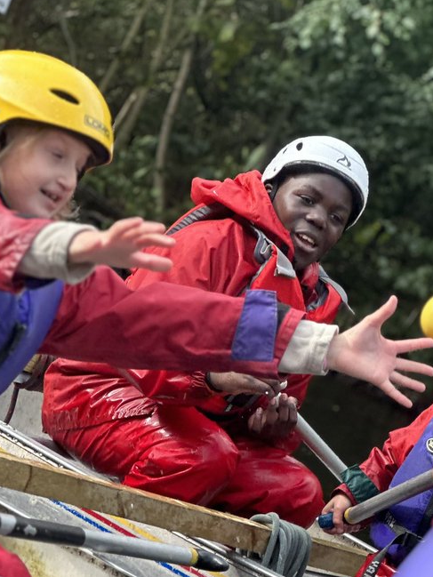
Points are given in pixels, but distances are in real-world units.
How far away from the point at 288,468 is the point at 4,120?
2660 millimetres

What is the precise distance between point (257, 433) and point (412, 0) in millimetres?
10128

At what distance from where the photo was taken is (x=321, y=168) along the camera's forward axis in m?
5.37

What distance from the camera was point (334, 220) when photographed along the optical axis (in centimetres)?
548

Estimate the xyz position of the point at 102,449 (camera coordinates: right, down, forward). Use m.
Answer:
(-0.45, 0.63, 5.23)

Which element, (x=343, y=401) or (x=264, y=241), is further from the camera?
(x=343, y=401)

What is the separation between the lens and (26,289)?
297 centimetres

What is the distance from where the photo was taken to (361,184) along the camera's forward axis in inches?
214

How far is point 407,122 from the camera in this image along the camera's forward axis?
1623 cm

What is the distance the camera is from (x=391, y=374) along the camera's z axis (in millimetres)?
3246

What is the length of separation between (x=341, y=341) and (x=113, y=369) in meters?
2.17

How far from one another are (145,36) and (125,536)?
53.7 feet

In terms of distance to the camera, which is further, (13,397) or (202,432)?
(13,397)

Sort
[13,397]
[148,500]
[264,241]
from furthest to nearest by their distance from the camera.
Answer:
[13,397] > [264,241] > [148,500]

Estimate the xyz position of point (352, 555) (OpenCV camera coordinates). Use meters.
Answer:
(0.56, 1.11, 5.48)

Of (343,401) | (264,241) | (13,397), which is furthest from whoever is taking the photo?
(343,401)

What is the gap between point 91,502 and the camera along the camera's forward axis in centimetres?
428

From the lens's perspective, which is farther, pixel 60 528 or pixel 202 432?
pixel 202 432

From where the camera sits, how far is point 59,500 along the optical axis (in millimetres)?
4225

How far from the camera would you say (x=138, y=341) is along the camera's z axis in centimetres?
354

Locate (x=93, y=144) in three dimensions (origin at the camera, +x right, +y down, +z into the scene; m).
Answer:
(-0.30, -0.35, 3.33)

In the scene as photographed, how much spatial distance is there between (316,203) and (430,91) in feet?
33.8

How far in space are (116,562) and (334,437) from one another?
9613 millimetres
